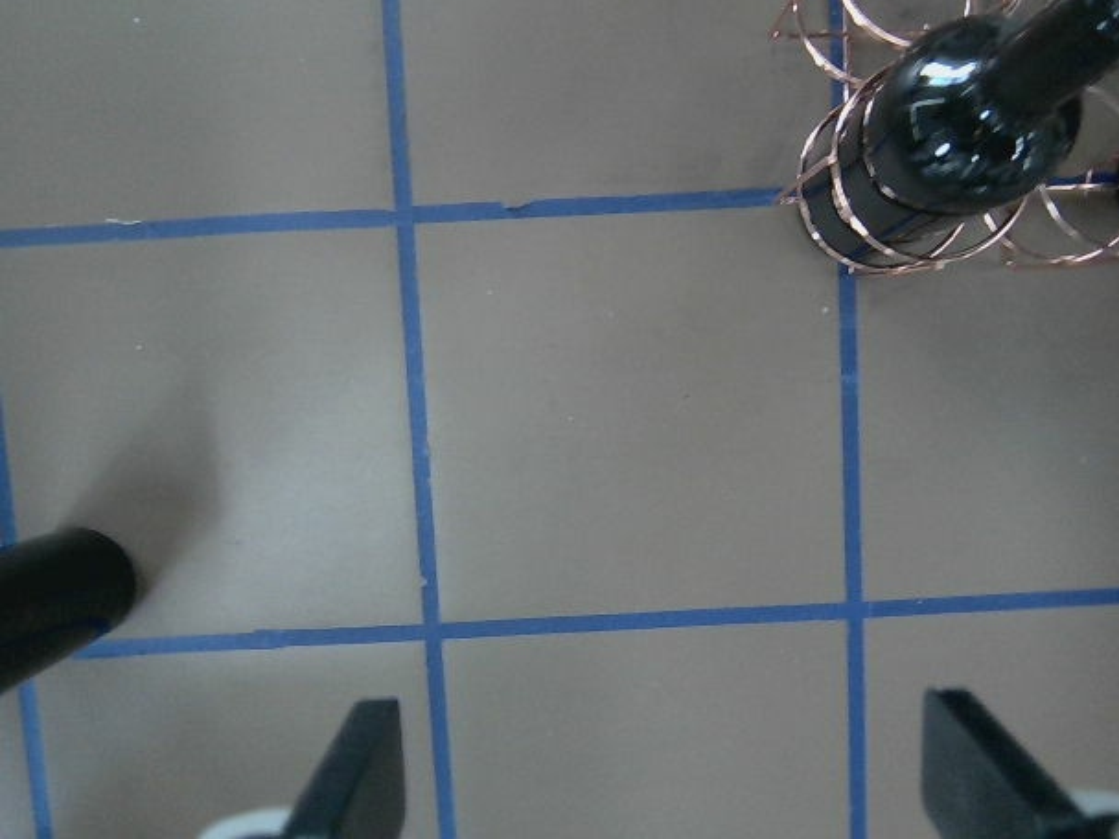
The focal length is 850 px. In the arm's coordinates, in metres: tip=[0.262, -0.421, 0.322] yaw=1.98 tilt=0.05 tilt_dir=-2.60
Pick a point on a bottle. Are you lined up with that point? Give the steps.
Bottle: pixel (967, 122)
Where the gripper would land: (620, 476)
Offset right in the picture: about 0.119 m
Offset up in the picture: about 0.147 m
Picture right, in the arm's axes = (cos(yaw), sin(yaw)) = (cos(1.98), sin(1.98)) = (-0.398, 0.917)
Picture up, in the arm's axes = (-sin(yaw), cos(yaw)) = (-0.917, -0.398)
Move = offset right * picture right + offset up * picture up = 0.119 * (-0.398, 0.917) + 0.147 * (-0.917, -0.398) = (-0.182, 0.051) m
New position = tip + move = (0.262, -0.421) + (-0.182, 0.051) = (0.080, -0.370) m
Distance to move = sqrt((-0.182)^2 + 0.051^2) = 0.189 m
Lined up (within 0.02 m)? 0.189 >= 0.02, so no
